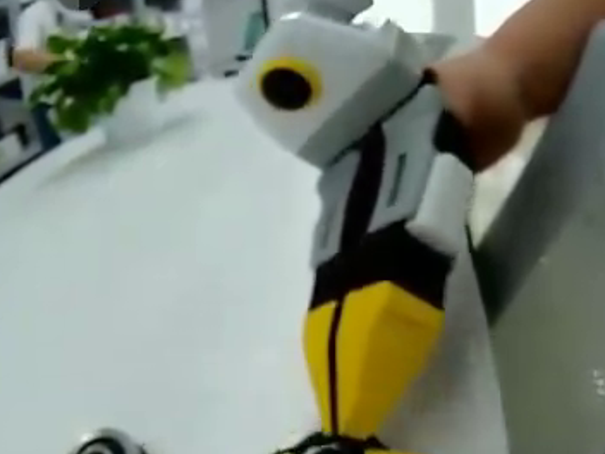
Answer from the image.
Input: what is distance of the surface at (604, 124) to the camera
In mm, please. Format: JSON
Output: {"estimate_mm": 147}
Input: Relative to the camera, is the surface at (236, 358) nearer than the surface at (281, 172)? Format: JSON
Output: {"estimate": true}
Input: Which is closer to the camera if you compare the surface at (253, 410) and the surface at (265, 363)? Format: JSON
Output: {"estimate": "surface at (253, 410)"}
